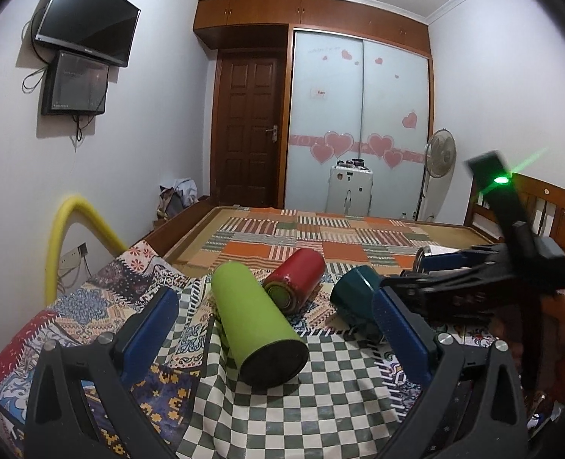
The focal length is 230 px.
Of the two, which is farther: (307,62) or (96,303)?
(307,62)

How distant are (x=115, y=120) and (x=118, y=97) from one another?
0.15 meters

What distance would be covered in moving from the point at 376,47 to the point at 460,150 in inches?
49.79

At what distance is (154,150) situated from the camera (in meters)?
1.54

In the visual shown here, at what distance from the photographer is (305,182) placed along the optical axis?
7.086ft

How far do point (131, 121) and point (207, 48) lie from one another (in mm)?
1739

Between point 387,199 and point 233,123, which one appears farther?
point 233,123

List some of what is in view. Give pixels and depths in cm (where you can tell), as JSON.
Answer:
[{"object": "red cup", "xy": [297, 282], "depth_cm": 28.0}, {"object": "patchwork mat", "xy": [314, 235], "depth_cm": 106.0}, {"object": "wooden headboard", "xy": [548, 213]}, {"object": "dark teal cup", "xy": [351, 299], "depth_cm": 25.3}, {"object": "lime green cup", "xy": [254, 321], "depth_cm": 19.2}, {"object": "yellow foam tube", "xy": [58, 243]}]

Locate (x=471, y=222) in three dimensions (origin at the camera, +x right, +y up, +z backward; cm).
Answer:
(146.9, 4.0, -137.0)

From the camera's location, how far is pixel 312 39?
1665 millimetres

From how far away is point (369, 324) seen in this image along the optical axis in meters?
0.23

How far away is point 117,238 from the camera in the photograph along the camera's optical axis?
1.14 m

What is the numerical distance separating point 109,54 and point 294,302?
1.39 meters

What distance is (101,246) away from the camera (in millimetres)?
1034

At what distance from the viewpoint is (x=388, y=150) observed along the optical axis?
2.00 m

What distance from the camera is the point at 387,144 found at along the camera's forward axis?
1.98 m

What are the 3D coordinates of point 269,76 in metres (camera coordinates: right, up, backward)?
(-0.142, 1.773, -2.289)

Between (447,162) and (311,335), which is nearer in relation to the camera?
(311,335)
